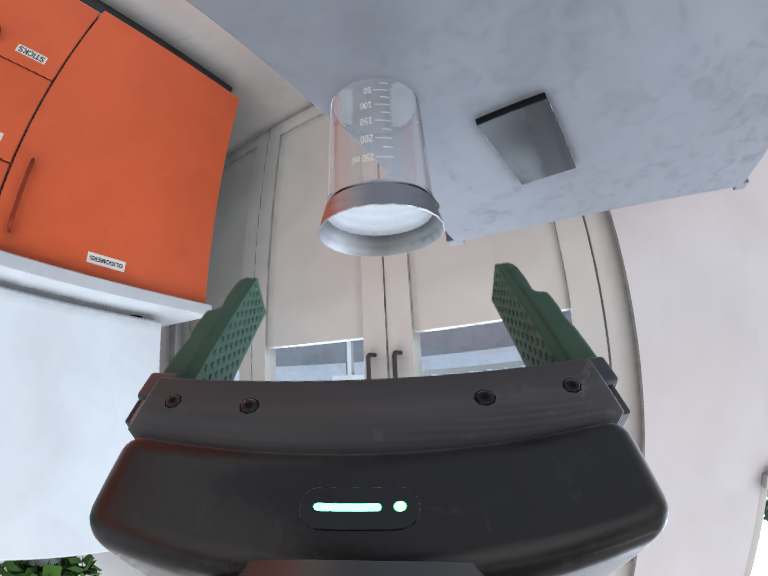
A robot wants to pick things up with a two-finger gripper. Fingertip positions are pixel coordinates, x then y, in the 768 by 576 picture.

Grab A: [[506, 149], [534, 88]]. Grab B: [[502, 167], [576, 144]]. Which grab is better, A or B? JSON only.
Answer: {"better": "B", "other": "finger_hits_object"}

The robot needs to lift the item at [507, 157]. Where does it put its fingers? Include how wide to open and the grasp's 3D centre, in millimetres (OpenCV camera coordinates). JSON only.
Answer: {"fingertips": [[491, 158], [573, 129]], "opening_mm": 86, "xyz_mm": [138, -135, 291]}

